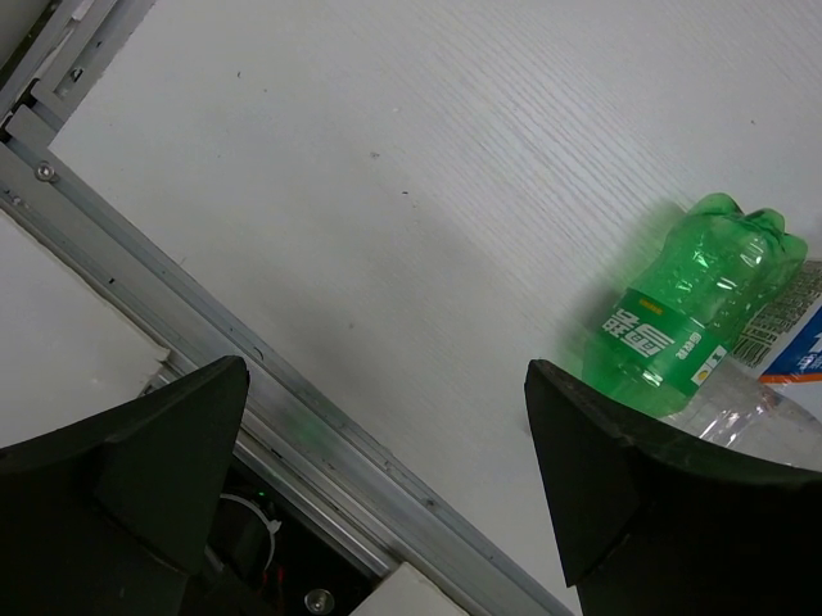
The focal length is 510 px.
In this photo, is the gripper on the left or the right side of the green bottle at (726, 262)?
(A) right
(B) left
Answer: (B)
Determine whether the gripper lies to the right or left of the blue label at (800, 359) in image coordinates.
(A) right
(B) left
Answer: (B)
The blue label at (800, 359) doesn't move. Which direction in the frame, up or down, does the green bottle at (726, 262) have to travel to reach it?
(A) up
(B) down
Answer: (B)
